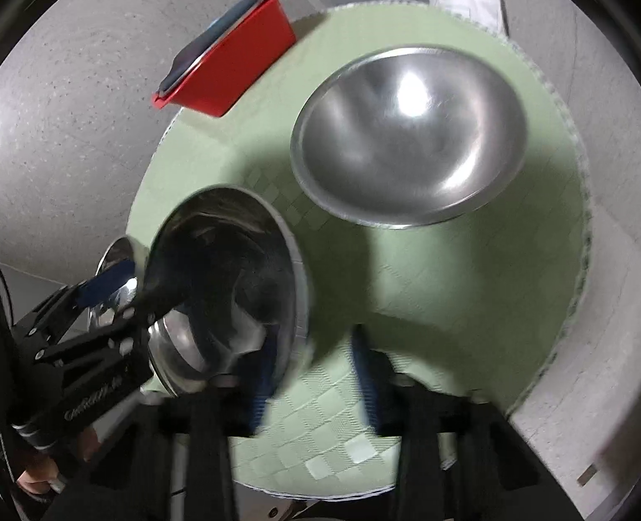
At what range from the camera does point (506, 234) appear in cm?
11.0

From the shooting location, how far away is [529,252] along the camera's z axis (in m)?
0.10

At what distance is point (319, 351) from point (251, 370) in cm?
6.8

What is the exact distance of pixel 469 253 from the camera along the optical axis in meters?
0.12

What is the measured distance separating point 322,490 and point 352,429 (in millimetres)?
54

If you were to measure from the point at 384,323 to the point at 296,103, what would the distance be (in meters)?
0.21

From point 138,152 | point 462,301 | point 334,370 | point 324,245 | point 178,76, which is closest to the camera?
point 462,301

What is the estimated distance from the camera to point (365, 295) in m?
0.14

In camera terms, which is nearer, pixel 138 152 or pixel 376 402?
pixel 376 402

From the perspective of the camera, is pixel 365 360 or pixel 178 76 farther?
pixel 178 76

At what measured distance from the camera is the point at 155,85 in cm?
67.9

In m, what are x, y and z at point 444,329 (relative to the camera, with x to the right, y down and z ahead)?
(0.062, 0.034, 0.116)

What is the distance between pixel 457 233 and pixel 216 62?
28.8cm

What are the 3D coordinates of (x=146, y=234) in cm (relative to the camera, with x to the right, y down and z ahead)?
(-25.2, -4.0, 31.3)

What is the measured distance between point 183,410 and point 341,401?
91 millimetres

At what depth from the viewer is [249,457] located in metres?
0.14

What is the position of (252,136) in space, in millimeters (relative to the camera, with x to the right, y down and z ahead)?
(-68, -125, 232)

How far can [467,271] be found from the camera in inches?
4.58

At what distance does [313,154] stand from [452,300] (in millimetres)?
104

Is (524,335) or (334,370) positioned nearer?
(524,335)

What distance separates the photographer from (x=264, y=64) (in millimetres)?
252

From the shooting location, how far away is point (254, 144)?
22.5 centimetres

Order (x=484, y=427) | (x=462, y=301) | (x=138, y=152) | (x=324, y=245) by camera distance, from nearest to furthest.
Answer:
(x=484, y=427) → (x=462, y=301) → (x=324, y=245) → (x=138, y=152)
